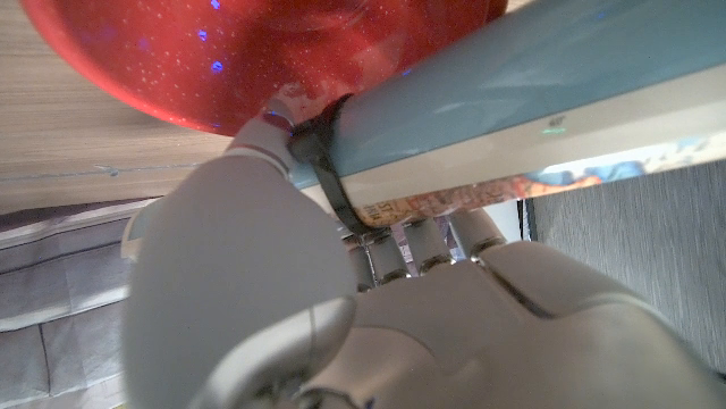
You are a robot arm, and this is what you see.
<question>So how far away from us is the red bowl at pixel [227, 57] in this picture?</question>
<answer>Roughly 5.8 inches</answer>
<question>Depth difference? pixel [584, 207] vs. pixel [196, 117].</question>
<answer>Roughly 56.2 inches</answer>
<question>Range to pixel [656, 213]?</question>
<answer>Roughly 48.7 inches</answer>
